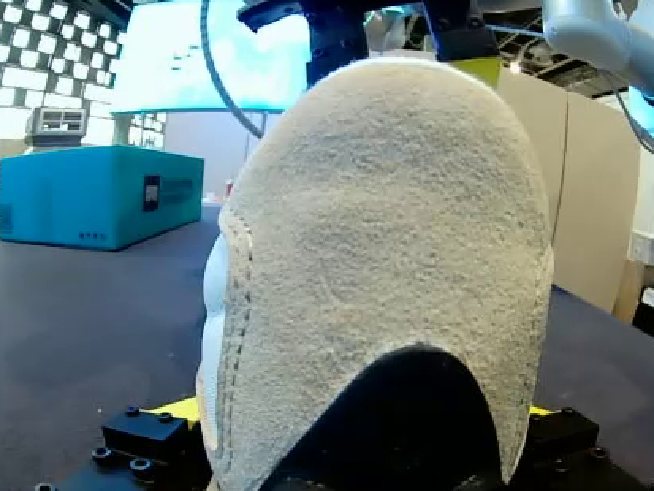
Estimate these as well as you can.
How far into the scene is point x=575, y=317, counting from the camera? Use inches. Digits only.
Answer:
11.5
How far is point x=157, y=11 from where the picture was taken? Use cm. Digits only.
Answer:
127.8
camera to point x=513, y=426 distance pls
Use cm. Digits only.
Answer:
5.3
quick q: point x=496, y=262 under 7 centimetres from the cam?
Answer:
Yep
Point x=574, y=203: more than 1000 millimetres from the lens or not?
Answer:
Yep
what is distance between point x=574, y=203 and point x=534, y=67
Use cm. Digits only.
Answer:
347.7
